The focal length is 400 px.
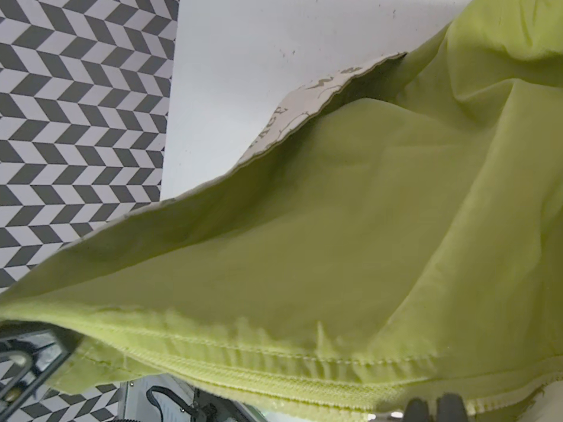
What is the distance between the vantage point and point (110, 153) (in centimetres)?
67.4

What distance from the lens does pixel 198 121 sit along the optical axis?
56.5cm

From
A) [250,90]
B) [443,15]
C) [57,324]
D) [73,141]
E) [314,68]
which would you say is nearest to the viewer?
[57,324]

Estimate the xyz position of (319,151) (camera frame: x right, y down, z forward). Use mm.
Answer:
(28, -39, 280)

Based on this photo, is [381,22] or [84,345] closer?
[84,345]

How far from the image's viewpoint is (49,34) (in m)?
0.59

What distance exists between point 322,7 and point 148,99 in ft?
1.21

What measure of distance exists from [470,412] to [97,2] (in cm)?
63.8

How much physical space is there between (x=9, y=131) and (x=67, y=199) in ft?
0.34

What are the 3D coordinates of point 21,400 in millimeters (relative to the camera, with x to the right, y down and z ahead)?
(-113, 82, 235)

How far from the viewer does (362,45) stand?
1.118 feet

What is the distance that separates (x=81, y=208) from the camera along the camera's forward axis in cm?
68.2

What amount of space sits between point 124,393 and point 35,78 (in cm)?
50.5

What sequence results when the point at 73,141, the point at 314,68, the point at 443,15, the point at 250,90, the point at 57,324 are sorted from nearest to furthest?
the point at 57,324
the point at 443,15
the point at 314,68
the point at 250,90
the point at 73,141

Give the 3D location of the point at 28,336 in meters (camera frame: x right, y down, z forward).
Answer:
(-0.107, 0.052, 0.226)

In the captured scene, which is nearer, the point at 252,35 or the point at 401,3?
the point at 401,3

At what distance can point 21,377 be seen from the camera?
233 millimetres

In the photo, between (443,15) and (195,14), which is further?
(195,14)

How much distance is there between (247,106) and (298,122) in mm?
207

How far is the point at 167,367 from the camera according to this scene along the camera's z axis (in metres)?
0.20

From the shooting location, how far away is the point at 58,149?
0.64m

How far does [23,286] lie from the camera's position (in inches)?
9.72

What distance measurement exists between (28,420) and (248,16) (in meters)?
0.68
